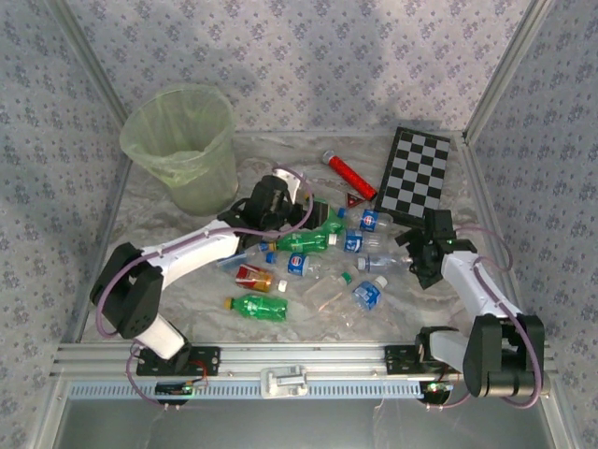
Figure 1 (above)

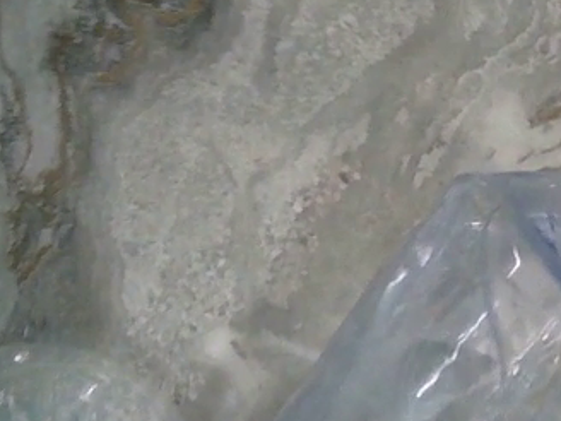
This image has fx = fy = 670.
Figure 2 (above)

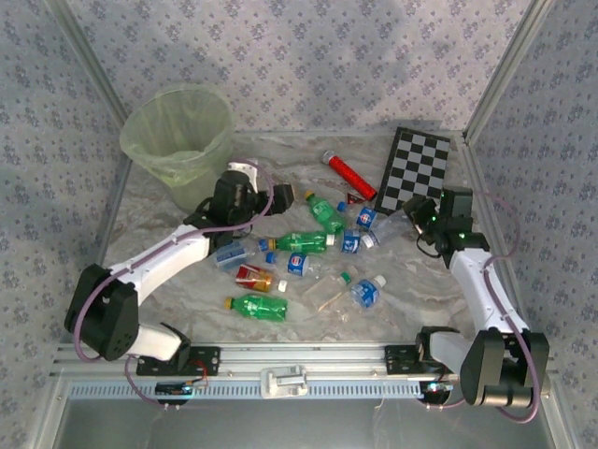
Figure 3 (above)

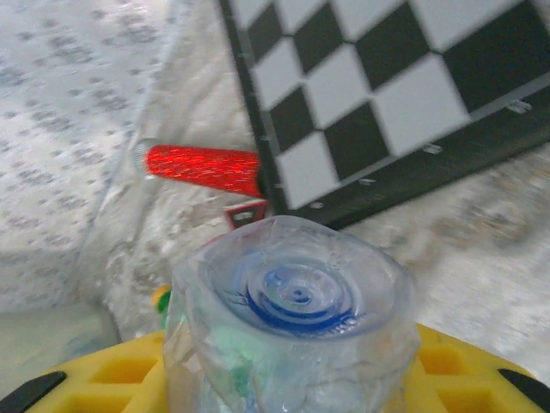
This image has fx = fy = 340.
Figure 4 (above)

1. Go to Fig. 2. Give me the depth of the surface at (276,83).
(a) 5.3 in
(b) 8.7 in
a
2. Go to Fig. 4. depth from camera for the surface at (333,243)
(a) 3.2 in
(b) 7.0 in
a
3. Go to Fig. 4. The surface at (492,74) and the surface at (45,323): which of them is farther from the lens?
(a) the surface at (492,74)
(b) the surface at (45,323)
b
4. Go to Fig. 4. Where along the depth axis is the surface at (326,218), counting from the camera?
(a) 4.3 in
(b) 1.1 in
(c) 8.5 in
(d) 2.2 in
c
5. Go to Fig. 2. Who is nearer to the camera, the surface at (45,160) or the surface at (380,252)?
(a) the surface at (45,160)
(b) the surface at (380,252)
b
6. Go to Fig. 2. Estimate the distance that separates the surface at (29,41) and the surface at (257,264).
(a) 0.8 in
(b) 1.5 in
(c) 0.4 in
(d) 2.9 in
d
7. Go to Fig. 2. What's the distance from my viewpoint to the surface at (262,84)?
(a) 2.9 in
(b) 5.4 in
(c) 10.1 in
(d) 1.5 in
b
